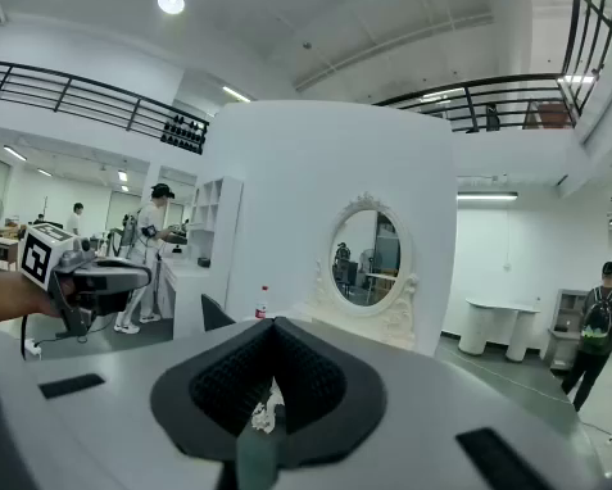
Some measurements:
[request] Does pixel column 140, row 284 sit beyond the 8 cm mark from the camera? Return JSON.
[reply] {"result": true}
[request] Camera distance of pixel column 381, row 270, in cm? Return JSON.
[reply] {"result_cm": 107.9}
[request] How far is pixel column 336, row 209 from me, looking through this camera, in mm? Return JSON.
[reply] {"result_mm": 1281}
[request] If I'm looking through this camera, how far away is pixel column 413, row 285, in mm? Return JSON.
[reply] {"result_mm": 942}
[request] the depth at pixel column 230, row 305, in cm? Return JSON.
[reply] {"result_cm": 205.0}
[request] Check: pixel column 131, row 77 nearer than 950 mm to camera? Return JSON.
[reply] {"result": false}
